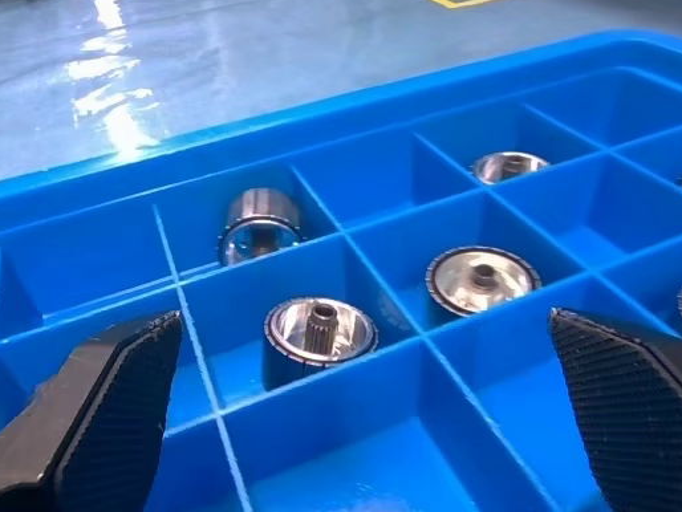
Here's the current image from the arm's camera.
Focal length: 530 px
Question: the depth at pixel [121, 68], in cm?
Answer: 41.7 centimeters

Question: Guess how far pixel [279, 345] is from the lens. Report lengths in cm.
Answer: 15.1 centimeters

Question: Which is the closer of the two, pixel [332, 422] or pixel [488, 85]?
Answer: pixel [332, 422]

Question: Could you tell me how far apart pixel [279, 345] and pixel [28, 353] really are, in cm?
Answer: 7.1 centimeters

